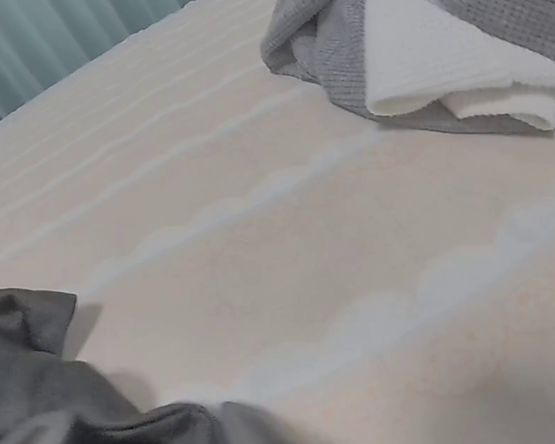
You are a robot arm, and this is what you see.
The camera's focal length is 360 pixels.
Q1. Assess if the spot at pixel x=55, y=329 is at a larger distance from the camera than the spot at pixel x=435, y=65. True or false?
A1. False

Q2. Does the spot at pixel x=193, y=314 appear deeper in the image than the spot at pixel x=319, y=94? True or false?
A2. False

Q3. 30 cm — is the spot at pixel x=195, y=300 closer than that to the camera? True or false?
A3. True

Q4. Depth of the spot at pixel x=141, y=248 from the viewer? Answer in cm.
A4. Approx. 15.3 cm

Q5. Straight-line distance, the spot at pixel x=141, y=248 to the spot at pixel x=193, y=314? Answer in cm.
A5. Approx. 5.1 cm

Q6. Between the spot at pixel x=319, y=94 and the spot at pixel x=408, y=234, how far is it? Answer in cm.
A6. Approx. 11.5 cm

